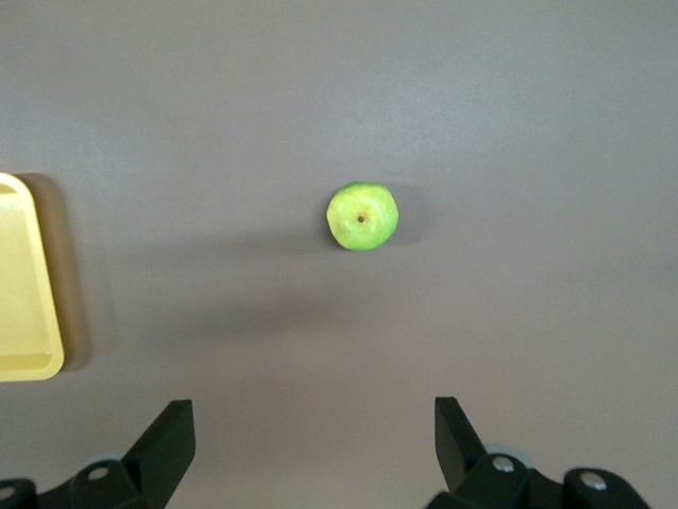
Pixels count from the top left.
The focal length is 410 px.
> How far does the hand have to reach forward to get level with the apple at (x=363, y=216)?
0.279 m
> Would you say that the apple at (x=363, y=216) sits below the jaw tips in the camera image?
no
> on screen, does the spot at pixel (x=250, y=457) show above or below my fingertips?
below
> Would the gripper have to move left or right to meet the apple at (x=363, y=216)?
right
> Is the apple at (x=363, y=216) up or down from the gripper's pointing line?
up
